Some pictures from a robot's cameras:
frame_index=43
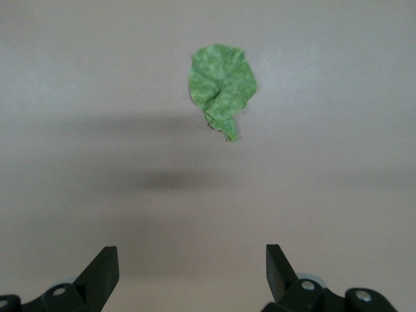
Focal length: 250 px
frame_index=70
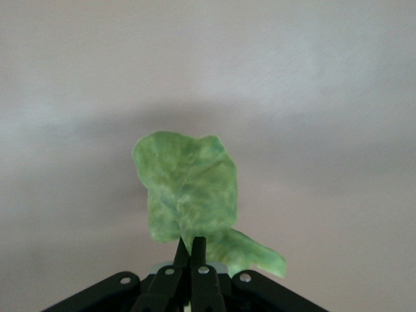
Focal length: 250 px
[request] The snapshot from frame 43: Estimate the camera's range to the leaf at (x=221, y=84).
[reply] 39.0 centimeters.
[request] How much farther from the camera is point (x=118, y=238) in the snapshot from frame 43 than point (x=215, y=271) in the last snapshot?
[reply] 34.4 centimeters.
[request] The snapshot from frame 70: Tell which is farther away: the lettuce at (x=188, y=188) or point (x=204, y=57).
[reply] Point (x=204, y=57).
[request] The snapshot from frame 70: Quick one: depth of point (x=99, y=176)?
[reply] 33.2 centimeters.
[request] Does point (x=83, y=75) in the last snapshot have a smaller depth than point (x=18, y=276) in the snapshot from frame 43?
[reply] Yes.
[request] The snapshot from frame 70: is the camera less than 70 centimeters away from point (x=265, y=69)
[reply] Yes.
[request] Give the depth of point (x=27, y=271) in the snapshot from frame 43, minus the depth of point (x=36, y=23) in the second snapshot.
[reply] 19.1 centimeters.
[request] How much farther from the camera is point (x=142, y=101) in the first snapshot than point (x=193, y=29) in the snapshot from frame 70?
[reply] 11.9 centimeters.
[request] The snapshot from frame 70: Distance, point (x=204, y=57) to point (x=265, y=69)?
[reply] 7.3 centimeters.
